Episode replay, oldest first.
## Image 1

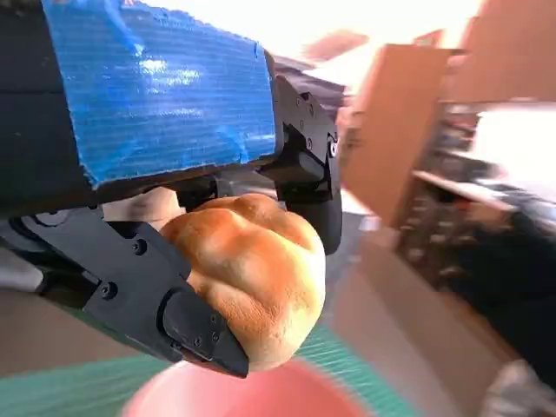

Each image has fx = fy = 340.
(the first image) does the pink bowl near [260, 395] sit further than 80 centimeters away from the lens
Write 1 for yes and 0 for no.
0

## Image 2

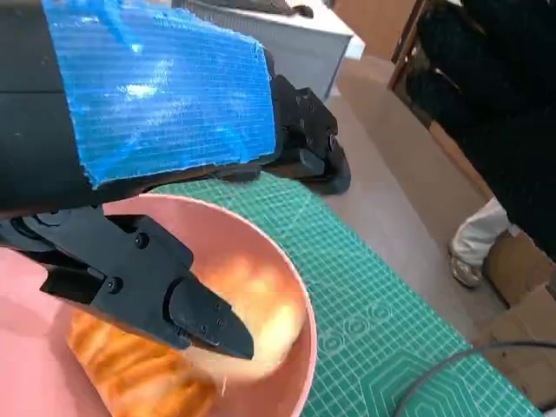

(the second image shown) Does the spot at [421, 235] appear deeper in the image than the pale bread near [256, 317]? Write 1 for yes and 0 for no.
1

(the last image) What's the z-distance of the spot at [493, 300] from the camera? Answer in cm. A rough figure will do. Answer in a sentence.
The spot at [493, 300] sits 146 centimeters from the camera.

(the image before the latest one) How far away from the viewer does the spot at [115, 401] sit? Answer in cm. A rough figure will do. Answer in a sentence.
The distance between the lens and the spot at [115, 401] is 34 centimeters.

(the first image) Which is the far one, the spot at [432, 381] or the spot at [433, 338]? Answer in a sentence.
When the spot at [432, 381] and the spot at [433, 338] are compared by camera distance, the farther is the spot at [433, 338].

